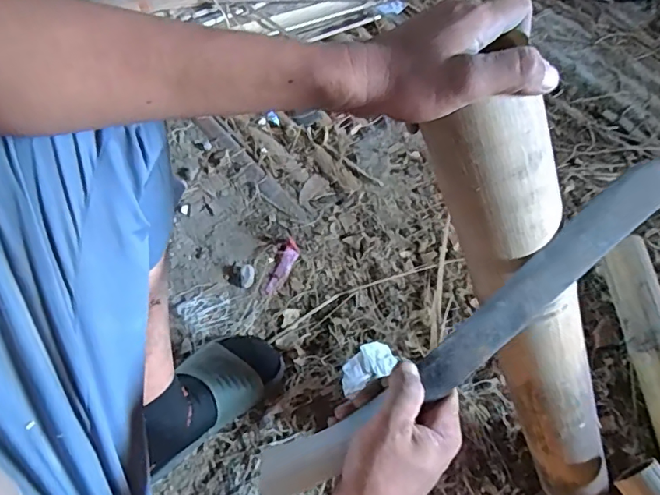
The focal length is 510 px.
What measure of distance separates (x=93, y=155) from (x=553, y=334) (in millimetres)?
411

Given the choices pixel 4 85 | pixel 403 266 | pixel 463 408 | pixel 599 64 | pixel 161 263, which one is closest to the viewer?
pixel 4 85

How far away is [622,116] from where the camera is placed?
115.2cm

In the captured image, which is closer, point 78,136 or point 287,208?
point 78,136

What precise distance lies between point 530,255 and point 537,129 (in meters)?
0.102

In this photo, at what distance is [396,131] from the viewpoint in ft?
3.471

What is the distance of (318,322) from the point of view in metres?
0.843

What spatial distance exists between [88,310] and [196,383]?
1.056 ft

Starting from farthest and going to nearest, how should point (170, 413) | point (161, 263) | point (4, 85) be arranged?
point (170, 413) > point (161, 263) > point (4, 85)

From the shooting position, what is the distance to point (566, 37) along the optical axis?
127.3cm

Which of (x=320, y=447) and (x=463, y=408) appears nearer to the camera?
(x=320, y=447)

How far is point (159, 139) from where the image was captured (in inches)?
16.51

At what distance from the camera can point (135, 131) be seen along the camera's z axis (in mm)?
392

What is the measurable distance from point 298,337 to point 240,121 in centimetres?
48.2

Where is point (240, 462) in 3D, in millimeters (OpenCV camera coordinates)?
(-126, 301, 714)

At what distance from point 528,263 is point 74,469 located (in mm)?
390

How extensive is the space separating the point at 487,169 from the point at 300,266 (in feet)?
1.878

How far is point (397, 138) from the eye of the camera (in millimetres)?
1051

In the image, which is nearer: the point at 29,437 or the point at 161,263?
the point at 29,437

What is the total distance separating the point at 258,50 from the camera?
31.9cm

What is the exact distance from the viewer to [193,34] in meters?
0.318

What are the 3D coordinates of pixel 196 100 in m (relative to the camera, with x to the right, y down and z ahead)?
(-0.086, -0.095, 0.328)

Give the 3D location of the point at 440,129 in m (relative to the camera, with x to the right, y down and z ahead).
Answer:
(0.074, -0.079, 0.346)
